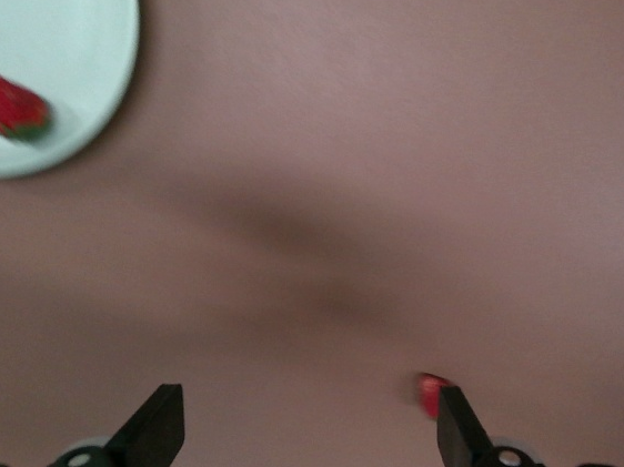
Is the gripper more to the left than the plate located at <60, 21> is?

no

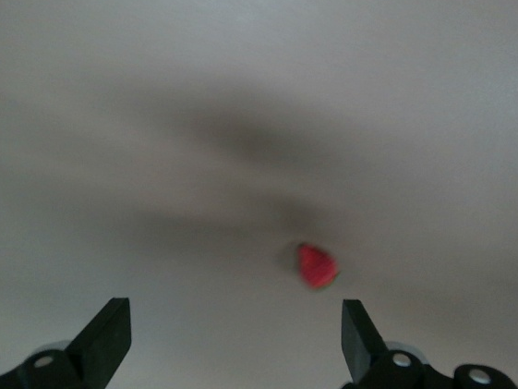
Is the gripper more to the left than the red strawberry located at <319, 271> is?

yes

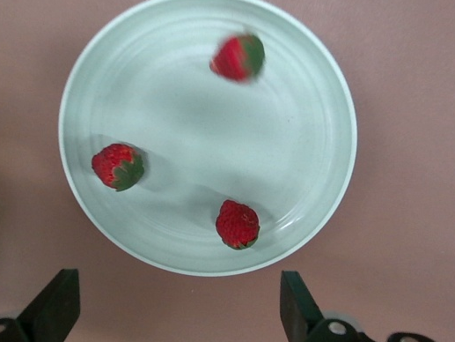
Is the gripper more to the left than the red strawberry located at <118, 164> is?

no

